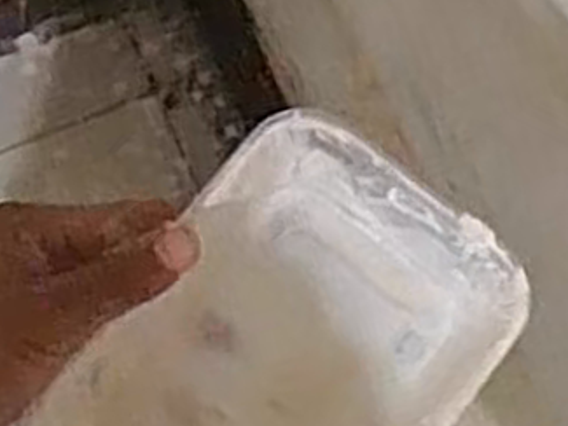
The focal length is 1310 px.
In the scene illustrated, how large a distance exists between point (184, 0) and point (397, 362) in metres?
1.088

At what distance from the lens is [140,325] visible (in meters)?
0.478

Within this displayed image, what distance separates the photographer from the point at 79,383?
1.487 feet

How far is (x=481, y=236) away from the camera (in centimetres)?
48.0

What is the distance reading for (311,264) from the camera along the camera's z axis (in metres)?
0.498

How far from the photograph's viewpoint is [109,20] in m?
1.536

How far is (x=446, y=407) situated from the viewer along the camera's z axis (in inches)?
18.13

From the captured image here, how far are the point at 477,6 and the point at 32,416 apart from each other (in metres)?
0.488

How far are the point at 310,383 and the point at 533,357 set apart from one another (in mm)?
460

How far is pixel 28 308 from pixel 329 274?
11.8 cm

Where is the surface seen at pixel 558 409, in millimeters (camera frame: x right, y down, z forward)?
(190, 137, 931)

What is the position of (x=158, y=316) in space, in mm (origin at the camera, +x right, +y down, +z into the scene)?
(-47, 39, 481)

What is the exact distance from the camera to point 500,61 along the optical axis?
2.739 ft

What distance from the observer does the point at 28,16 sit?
4.927 ft

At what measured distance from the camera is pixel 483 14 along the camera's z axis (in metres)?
0.836

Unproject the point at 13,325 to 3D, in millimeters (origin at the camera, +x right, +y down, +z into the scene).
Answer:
(-94, 39, 446)

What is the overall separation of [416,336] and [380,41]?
0.609m
